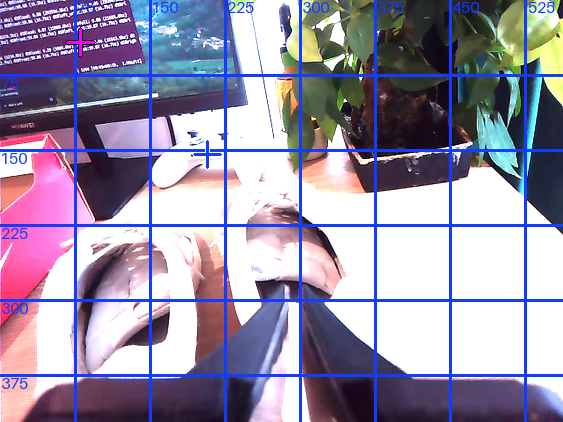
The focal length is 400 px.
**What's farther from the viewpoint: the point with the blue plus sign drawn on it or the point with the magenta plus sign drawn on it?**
point with the blue plus sign drawn on it

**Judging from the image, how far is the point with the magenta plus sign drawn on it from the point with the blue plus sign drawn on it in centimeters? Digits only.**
18.6

